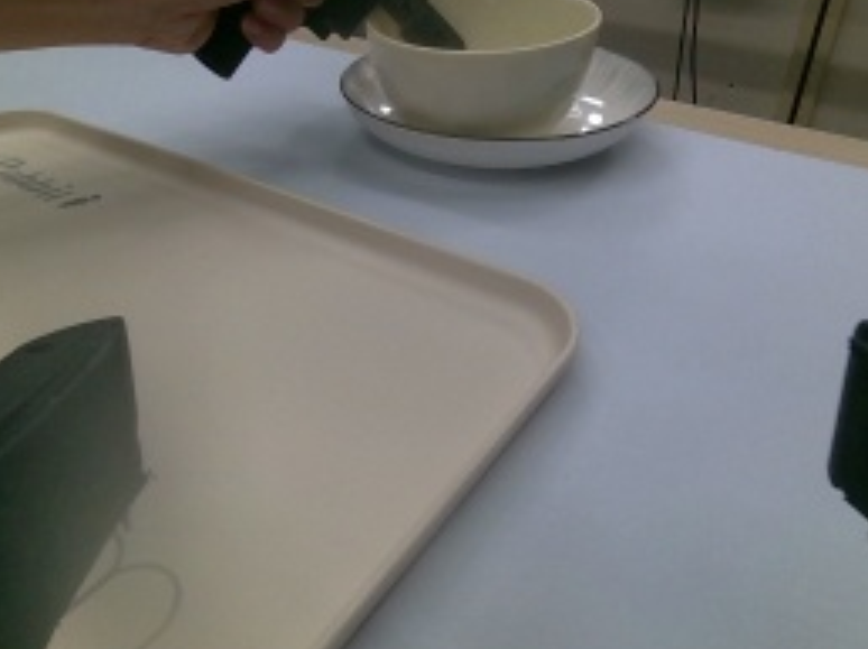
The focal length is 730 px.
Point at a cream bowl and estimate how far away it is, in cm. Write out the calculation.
Position in the image: (489, 89)
Endpoints: (371, 60), (590, 60)
Size in the image = 590 - 371 = 219 px
Physical size ≈ 11.7 cm
Depth = focal length * physical size / size in the image = 730 * 11.7 / 219 = 39.0 cm
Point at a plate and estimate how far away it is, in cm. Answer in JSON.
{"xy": [617, 95], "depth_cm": 42.7}
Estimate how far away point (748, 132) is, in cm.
48.8
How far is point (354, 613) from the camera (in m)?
0.17
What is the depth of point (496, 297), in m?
0.28
